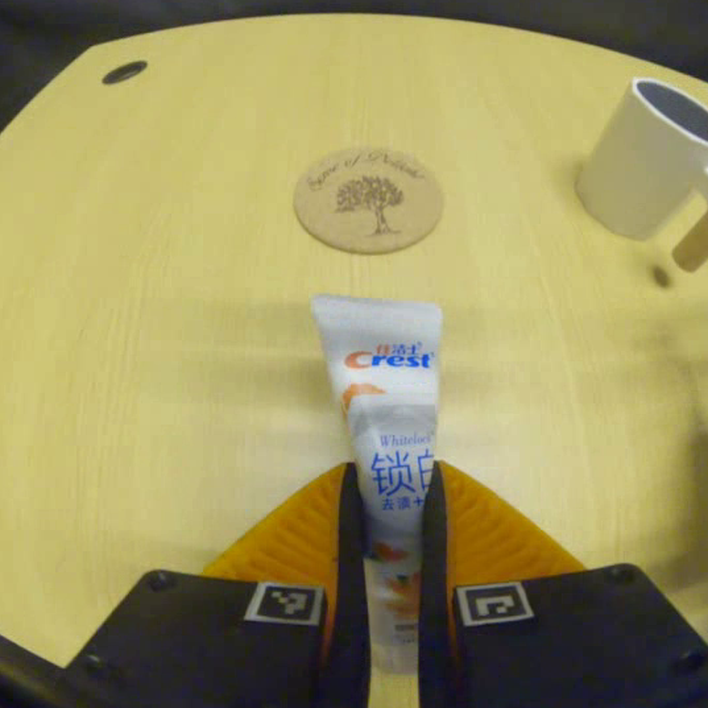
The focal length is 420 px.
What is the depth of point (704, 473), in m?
0.186
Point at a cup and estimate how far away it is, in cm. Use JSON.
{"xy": [665, 147], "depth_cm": 19.9}
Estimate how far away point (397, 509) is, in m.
0.116
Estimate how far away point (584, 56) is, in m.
0.436
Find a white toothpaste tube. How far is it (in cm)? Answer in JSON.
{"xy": [377, 331], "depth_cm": 13.2}
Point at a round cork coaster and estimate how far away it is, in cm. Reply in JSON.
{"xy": [367, 197], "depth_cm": 25.8}
